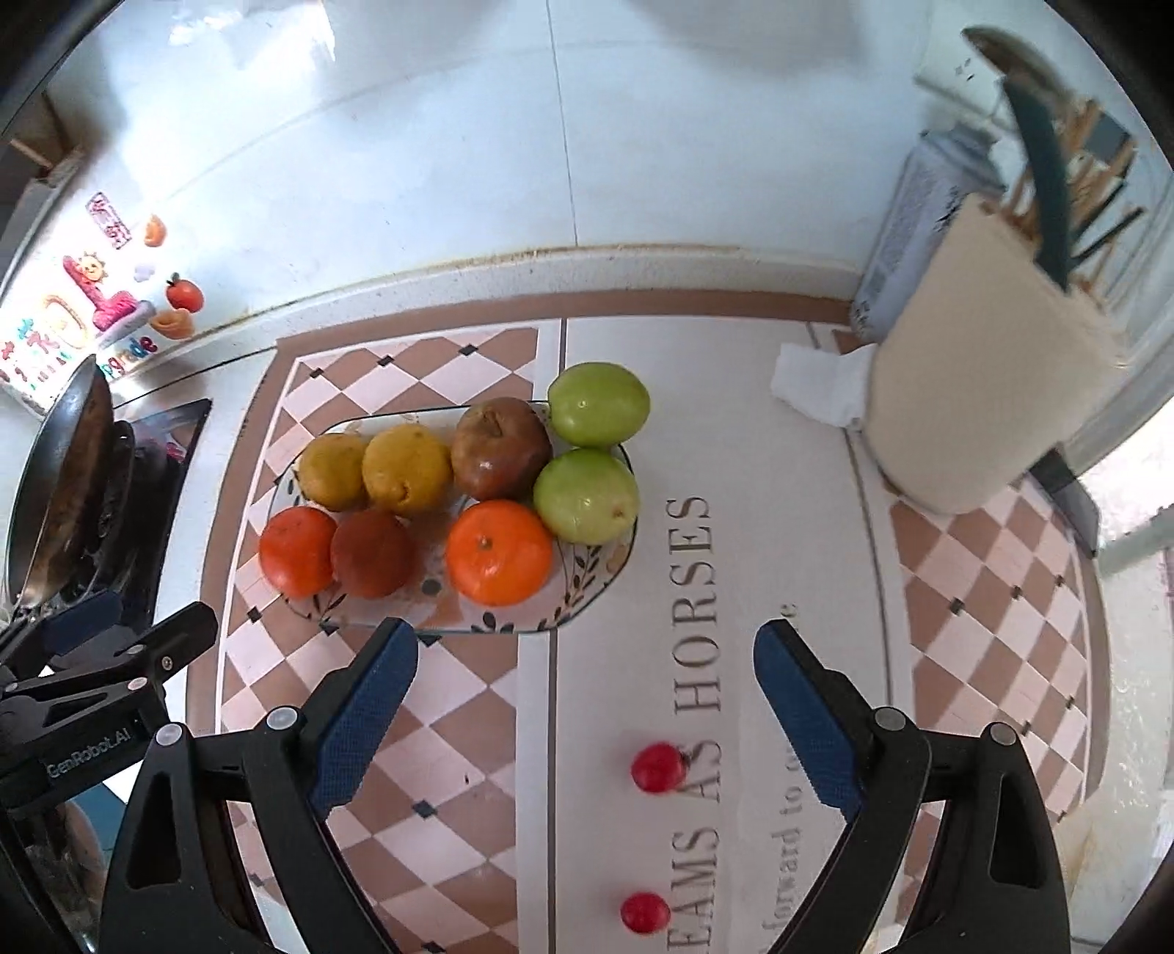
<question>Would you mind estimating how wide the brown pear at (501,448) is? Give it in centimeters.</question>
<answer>roughly 6.2 centimetres</answer>
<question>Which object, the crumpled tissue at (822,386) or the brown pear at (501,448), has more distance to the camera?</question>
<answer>the crumpled tissue</answer>
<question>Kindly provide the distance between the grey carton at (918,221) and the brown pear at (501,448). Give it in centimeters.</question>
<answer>roughly 34.8 centimetres</answer>
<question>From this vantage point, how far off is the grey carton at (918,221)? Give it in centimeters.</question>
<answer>roughly 22.0 centimetres</answer>
